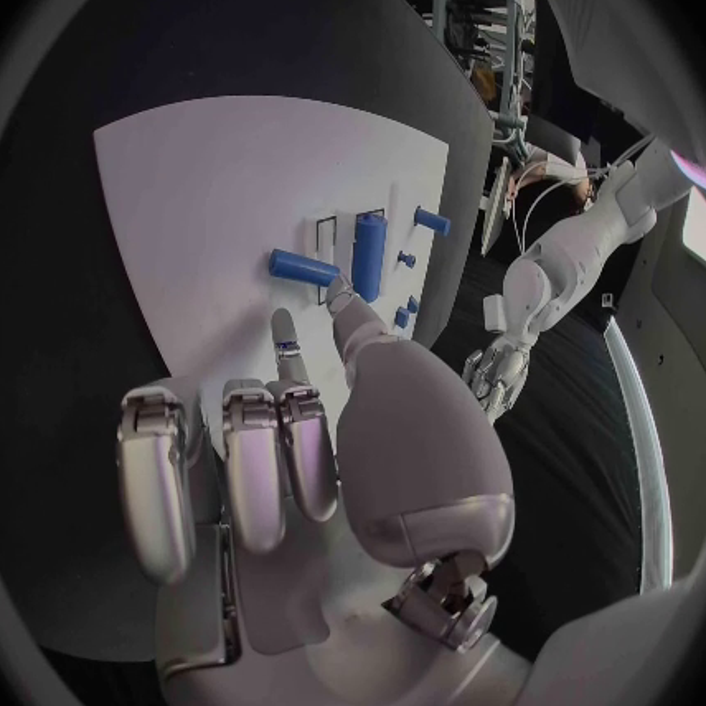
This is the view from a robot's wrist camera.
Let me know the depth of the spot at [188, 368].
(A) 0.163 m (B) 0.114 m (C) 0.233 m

B

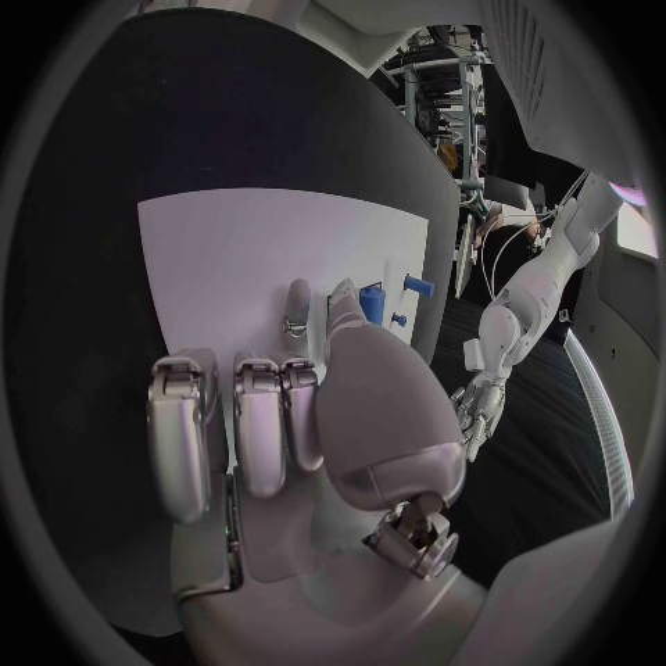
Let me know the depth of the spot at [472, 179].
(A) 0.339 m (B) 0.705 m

B

